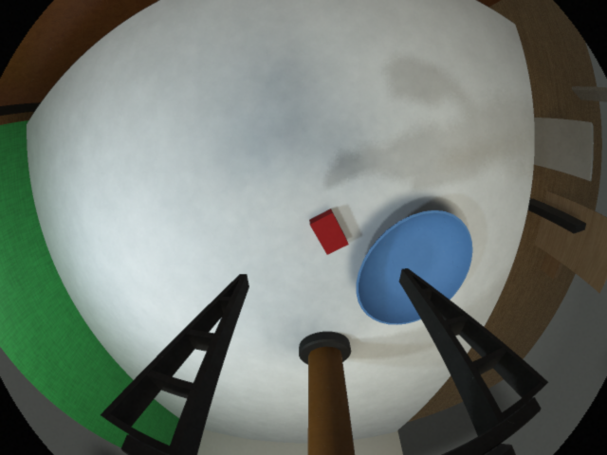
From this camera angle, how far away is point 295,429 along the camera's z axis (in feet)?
1.852

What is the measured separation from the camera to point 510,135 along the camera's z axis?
0.610 ft

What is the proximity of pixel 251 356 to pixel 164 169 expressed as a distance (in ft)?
1.171

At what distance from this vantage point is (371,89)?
0.186m

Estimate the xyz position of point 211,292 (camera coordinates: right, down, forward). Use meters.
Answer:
(-0.138, 0.098, 0.287)

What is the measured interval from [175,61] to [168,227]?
0.732 feet

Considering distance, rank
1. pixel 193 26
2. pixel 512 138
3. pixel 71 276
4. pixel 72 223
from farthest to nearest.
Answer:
pixel 71 276
pixel 72 223
pixel 512 138
pixel 193 26

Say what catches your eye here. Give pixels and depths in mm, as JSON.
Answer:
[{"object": "block", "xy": [328, 231], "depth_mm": 229}, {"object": "bowl", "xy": [419, 251], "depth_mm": 252}]

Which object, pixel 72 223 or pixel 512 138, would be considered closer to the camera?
pixel 512 138

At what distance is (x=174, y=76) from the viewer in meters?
0.176

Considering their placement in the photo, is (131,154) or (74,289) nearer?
(131,154)

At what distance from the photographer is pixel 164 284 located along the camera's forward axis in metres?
0.287

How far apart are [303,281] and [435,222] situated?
0.188 m

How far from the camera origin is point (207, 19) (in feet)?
0.484

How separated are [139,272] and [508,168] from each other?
2.066 feet

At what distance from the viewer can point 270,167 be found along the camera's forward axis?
22.1 cm

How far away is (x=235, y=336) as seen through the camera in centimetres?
32.3

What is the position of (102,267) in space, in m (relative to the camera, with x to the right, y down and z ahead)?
(-0.411, 0.083, 0.285)
